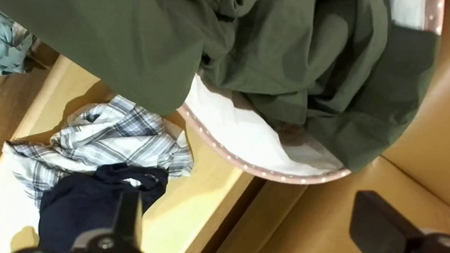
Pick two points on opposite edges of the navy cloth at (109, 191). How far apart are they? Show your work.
True span: about 28.8 cm
Edge pixels: (38, 229), (155, 167)
Apparent span = sqrt((155 - 38)^2 + (229 - 167)^2) = 132 px
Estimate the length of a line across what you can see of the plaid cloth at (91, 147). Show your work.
True span: about 33.2 cm
Edge pixels: (12, 165), (166, 132)
Apparent span = sqrt((166 - 12)^2 + (165 - 132)^2) = 157 px
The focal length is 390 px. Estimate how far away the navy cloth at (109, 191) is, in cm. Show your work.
Distance = focal length * true span / apparent span = 390 * 28.8 / 132 = 85.1 cm
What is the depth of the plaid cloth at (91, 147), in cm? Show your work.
Distance = focal length * true span / apparent span = 390 * 33.2 / 157 = 82.5 cm
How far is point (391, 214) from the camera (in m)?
0.14
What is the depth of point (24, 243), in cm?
90.5
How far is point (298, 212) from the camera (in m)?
1.15
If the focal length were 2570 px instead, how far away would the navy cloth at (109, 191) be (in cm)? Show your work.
Distance = focal length * true span / apparent span = 2570 * 28.8 / 132 = 560.7 cm
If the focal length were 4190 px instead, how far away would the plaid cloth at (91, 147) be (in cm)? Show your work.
Distance = focal length * true span / apparent span = 4190 * 33.2 / 157 = 886.0 cm
